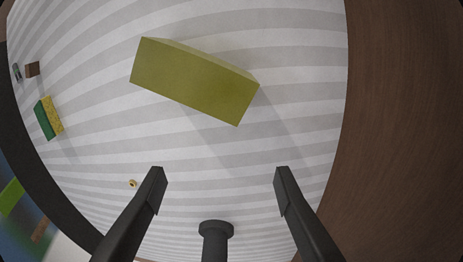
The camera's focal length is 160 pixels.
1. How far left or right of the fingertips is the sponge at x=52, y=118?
37.7 centimeters left
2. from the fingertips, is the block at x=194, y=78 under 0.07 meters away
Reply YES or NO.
NO
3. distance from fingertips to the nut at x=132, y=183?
approximately 27.7 centimeters
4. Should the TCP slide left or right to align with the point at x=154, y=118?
left
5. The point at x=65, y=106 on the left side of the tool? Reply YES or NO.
YES
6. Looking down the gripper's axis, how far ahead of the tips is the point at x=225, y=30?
approximately 13.3 centimeters
